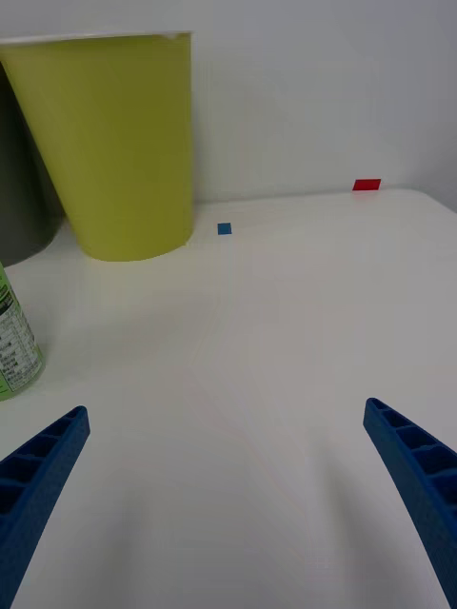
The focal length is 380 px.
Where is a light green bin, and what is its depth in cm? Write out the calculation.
Pixel: (114, 144)
Edges: (95, 37), (105, 260)
Apparent size = √((105 − 95)² + (260 − 37)²) = 223 px
True size ≈ 23.0 cm
Distance from the camera = focal length × true size ÷ apparent size = 380 × 23.0 ÷ 223 = 39.2 cm
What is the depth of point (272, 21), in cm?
47.0
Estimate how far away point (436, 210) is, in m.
0.544
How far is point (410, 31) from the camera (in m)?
0.487
